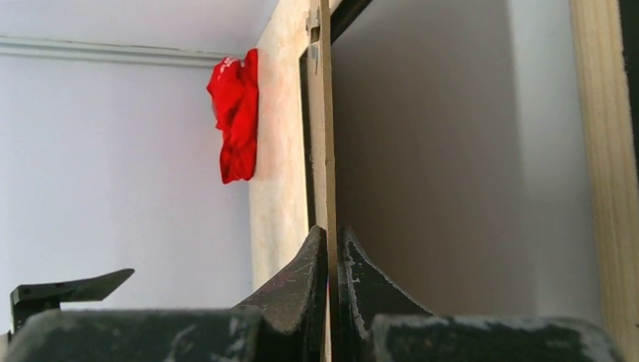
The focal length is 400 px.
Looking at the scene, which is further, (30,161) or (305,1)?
(30,161)

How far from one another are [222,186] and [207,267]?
186 mm

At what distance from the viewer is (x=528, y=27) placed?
161 millimetres

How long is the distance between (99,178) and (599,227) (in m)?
0.91

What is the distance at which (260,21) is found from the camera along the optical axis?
2.369 ft

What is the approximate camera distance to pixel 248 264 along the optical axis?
94.7 centimetres

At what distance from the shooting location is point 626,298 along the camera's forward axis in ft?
0.41

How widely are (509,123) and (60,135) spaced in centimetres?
89.6

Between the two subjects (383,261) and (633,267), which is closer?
(633,267)

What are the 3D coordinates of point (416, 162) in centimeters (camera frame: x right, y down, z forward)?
(6.2, -1.2, 24.8)

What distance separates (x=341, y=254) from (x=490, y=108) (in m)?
0.12

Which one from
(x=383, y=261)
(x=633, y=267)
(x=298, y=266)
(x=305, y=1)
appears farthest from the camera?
(x=305, y=1)

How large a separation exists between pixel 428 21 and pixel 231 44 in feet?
2.27

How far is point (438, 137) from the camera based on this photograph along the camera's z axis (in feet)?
0.74

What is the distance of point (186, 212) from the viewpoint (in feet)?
2.97

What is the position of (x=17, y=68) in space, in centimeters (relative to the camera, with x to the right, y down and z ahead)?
(-59.0, -22.1, 80.8)

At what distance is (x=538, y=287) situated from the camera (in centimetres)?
16.1

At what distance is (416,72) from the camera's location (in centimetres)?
24.4

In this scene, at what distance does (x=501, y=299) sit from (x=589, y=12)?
0.13 metres

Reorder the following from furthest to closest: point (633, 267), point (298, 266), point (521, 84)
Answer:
point (521, 84) > point (633, 267) > point (298, 266)

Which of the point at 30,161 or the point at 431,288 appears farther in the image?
the point at 30,161

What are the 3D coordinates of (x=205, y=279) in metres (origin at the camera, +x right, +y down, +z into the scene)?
(-0.256, 0.224, 0.915)

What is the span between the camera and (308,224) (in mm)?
461
